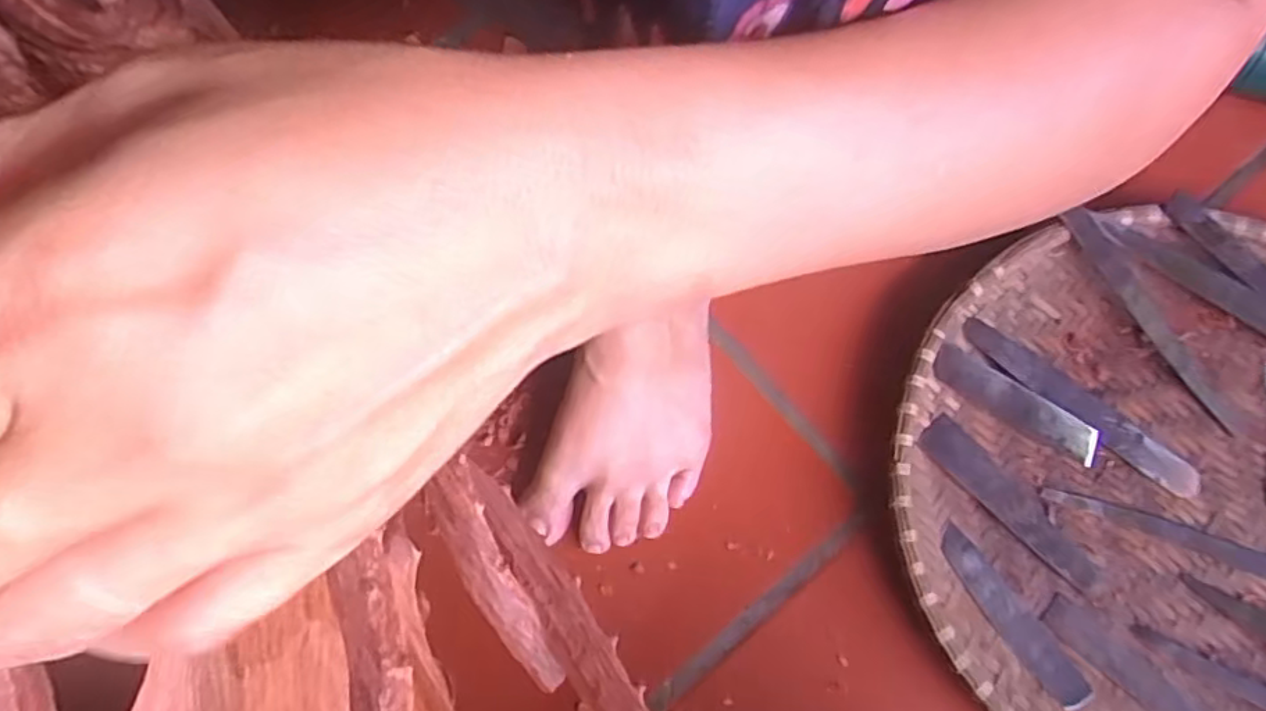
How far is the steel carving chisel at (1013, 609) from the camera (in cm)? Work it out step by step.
Edge pixels: (942, 536), (1087, 702)
Physical span ≈ 12.1 cm
Apparent span = √((1087 - 942)² + (702 - 536)²) = 220 px
Focal length ≈ 780 px
Depth = focal length · physical span / apparent span = 780 · 12.1 / 220 = 42.9 cm
